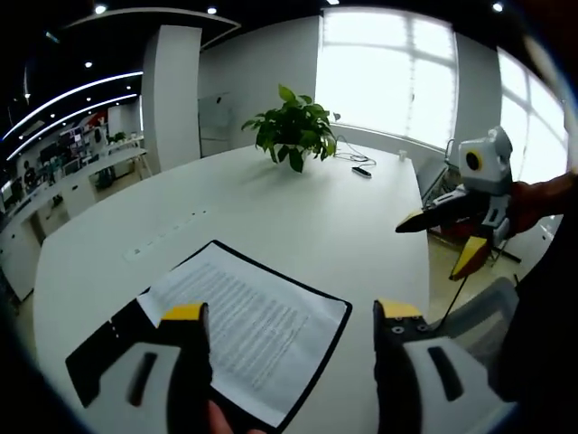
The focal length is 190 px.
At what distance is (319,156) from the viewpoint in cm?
112.1

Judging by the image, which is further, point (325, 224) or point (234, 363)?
point (325, 224)

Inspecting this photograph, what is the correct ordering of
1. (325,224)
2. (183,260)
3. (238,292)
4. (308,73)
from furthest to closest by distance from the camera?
(308,73)
(325,224)
(183,260)
(238,292)

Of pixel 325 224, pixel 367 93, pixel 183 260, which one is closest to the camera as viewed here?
pixel 183 260

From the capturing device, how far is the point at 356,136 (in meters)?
2.061

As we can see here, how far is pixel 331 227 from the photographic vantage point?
0.476m

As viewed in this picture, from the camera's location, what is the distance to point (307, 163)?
978 mm

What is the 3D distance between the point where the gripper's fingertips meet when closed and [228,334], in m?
0.174

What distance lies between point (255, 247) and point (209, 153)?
3.522m

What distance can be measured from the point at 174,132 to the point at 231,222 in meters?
2.560

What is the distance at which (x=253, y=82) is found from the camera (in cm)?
230.9

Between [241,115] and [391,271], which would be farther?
[241,115]

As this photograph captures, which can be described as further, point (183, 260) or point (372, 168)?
point (372, 168)

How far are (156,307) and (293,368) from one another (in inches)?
9.21

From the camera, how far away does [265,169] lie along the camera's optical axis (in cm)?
85.6

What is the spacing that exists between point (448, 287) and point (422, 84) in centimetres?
216.7

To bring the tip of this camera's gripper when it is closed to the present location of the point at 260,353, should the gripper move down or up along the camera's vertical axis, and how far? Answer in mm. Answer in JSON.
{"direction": "down", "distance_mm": 120}

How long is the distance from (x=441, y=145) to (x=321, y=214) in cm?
219.3

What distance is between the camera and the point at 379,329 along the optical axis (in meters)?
0.074

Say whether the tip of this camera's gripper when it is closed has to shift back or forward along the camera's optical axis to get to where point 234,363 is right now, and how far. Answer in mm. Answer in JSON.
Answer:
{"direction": "forward", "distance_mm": 66}

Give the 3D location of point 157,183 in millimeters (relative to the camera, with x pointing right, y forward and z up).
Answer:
(-613, 707, 156)

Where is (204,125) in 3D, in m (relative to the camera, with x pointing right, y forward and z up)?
(-1.594, 2.949, 1.686)

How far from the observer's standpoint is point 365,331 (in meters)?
0.237

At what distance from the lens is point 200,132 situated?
10.075ft

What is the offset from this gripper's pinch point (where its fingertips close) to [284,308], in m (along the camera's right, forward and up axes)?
(-0.015, 0.149, -0.080)

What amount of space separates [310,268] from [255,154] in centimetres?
94.5

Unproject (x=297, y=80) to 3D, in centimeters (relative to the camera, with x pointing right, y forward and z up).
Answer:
(8.2, 205.3, 181.6)
